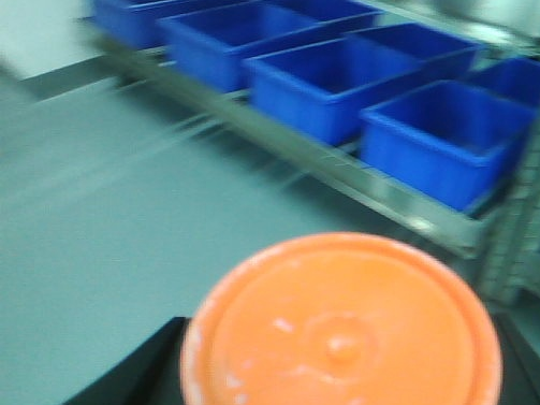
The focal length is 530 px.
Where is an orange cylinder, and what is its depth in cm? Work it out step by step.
Position in the image: (340, 352)
Edge pixels: (180, 356), (500, 356)
Size in pixels = 500 - 180 = 320 px
Physical size ≈ 5.4 cm
Depth = focal length * physical size / size in pixels = 530 * 5.4 / 320 = 8.9 cm
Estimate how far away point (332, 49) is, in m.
1.769
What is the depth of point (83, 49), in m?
2.222
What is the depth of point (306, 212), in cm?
179.4
